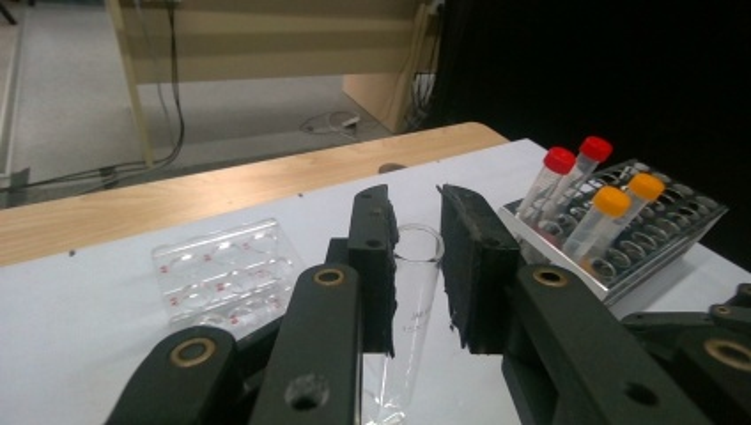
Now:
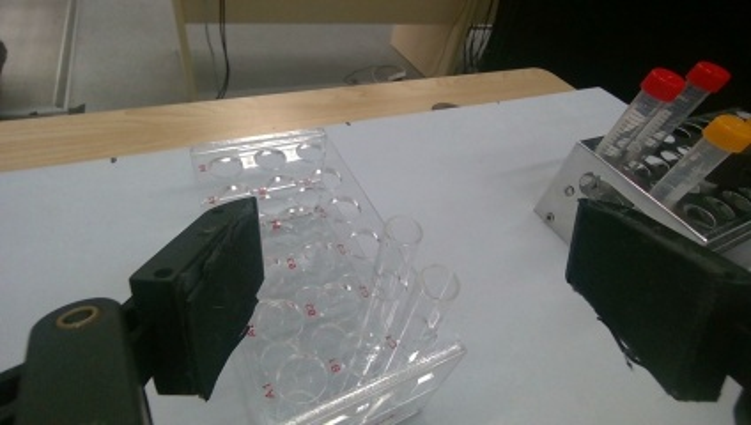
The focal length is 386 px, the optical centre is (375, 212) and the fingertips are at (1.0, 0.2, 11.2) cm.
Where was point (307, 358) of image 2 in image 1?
out of view
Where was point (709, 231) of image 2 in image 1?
[609, 280]
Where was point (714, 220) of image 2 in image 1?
[614, 270]
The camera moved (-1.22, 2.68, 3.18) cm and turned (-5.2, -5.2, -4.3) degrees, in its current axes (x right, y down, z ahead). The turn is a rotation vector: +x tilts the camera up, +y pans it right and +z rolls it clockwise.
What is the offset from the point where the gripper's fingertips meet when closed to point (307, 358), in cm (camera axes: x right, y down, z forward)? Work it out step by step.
Same point in image 1: out of view, so can't triangulate
Estimated depth ~ 14.2 cm
Right of the camera = (x - centre x) * depth / focal length = (307 - 375) * 14.2 / 386 = -2.5 cm
Down from the camera = (y - centre y) * depth / focal length = (358 - 212) * 14.2 / 386 = 5.4 cm
Offset = (right, down, depth) - fingertips = (-2.5, 5.4, 14.2) - (1.0, 0.2, 11.2) = (-3.5, 5.2, 3.0) cm
Would closing now pinch that exact spot? no
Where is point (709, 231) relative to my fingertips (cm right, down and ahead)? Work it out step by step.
Same point in image 1: (609, 280)
Lens distortion: small
Without the rotation = (609, 280) rotated by (5.2, 5.2, 4.3) degrees = (651, 267)
Disparity in x = 651 - 709 = -58 px
Pixels from centre = 651 - 375 = 276 px
Depth = (focal length * move right - pixels from centre * move ahead) / disparity = (386 * (-1.22) - 276 * 3.18) / (-58) = (-470.92 - 877.68) / (-58) = -1348.6 / (-58) = 23.3 cm
Right of the camera ~ 20.4 cm
Down from the camera ~ 1.1 cm
Offset = (right, down, depth) - fingertips = (20.4, 1.1, 23.3) - (1.0, 0.2, 11.2) = (19.4, 0.9, 12.1) cm
Would closing now pinch that exact spot? no
